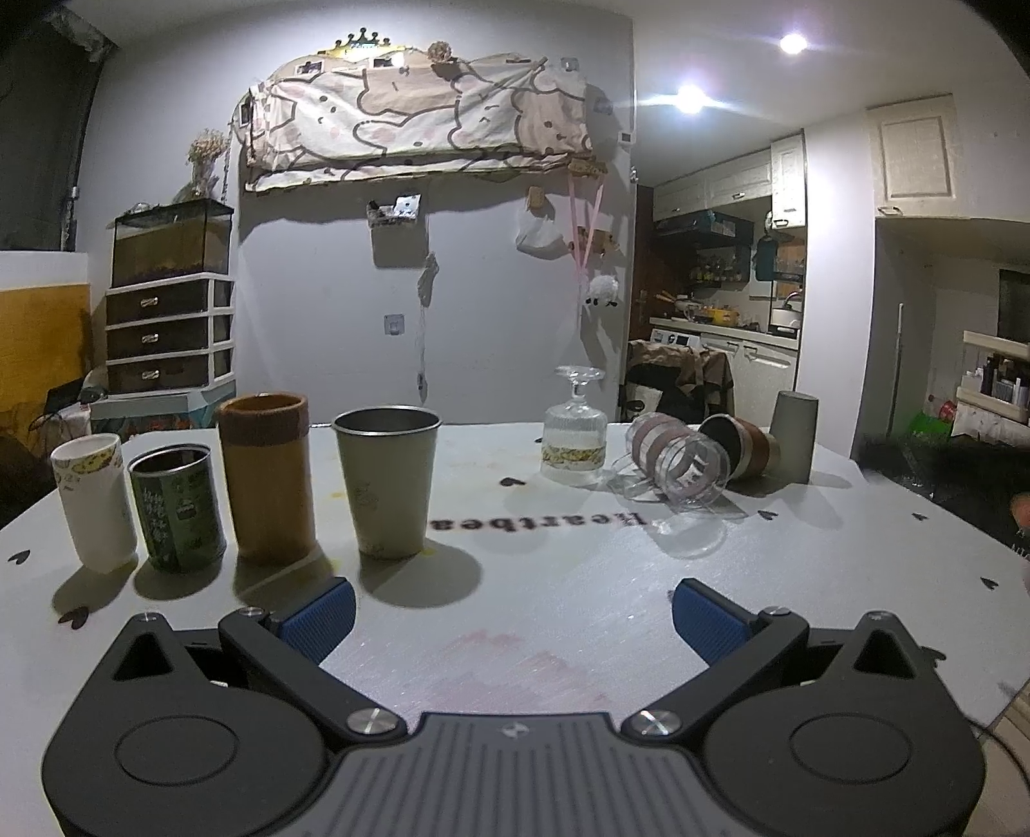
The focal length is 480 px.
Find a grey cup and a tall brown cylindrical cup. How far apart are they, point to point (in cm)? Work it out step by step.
Grey cup: at (387, 445), depth: about 31.6 cm
Tall brown cylindrical cup: at (262, 431), depth: about 29.6 cm
Gap in the image plane: about 8.7 cm
Depth gap = 31.6 - 29.6 = 2.0 cm
Distance = sqrt(gap in the image plane^2 + depth gap^2) = sqrt(8.7^2 + 2.0^2) = 8.9 cm
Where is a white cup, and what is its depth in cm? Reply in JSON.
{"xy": [102, 524], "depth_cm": 26.1}
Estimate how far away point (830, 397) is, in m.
1.69
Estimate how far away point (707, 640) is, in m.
0.12
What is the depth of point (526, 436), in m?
0.69
